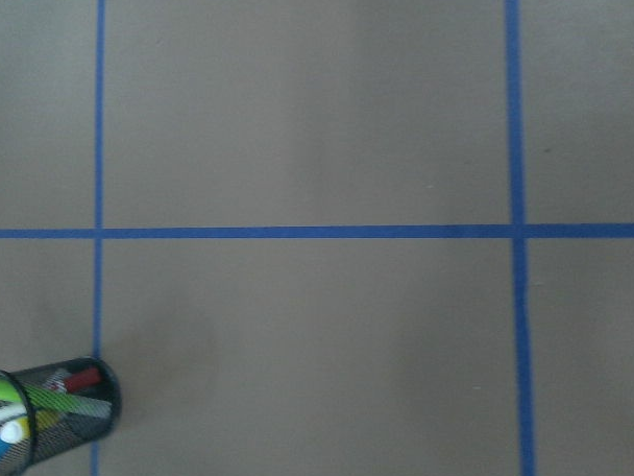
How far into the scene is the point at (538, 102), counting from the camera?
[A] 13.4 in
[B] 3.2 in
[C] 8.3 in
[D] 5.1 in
[A] 13.4 in
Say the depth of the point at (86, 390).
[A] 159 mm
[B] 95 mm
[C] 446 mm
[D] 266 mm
[C] 446 mm
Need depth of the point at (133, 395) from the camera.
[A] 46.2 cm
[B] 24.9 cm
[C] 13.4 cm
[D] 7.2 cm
[A] 46.2 cm
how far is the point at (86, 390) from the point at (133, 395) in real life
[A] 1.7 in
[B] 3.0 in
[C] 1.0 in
[A] 1.7 in
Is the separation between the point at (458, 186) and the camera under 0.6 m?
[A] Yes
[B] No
[A] Yes
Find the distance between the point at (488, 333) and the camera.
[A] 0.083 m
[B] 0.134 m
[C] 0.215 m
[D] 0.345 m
[D] 0.345 m
